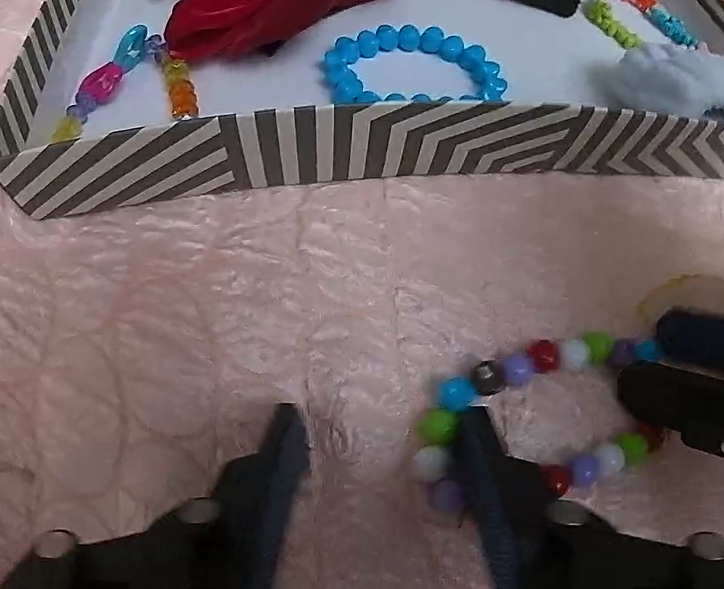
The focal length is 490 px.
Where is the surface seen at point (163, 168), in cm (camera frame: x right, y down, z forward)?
(-5.7, -3.6, 13.2)

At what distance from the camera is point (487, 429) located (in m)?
0.11

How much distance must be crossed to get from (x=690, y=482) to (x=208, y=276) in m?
0.15

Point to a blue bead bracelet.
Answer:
(415, 60)

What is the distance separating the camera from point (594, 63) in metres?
0.19

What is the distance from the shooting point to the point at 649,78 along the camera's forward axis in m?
0.15

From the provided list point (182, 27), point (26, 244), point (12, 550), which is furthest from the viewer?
point (182, 27)

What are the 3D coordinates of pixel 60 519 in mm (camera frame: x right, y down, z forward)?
(-80, 59, 103)

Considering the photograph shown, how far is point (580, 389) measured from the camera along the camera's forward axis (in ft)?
0.42

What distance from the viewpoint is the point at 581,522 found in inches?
2.85

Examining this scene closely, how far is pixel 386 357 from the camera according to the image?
128 mm

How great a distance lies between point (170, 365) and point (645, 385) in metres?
0.13

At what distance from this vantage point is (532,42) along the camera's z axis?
19.2 cm

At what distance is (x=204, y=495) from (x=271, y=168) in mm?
92

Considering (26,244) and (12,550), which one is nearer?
(12,550)

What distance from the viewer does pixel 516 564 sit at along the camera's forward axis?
0.07 metres

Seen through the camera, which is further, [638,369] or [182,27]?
[182,27]

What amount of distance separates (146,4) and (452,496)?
238mm
